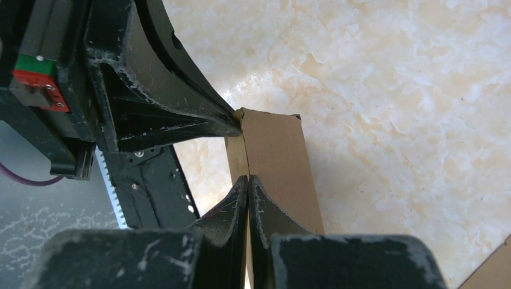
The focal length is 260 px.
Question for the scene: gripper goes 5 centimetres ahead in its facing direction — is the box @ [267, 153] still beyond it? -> no
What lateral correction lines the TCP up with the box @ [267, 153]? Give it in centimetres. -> Estimate: 1.2 centimetres right.
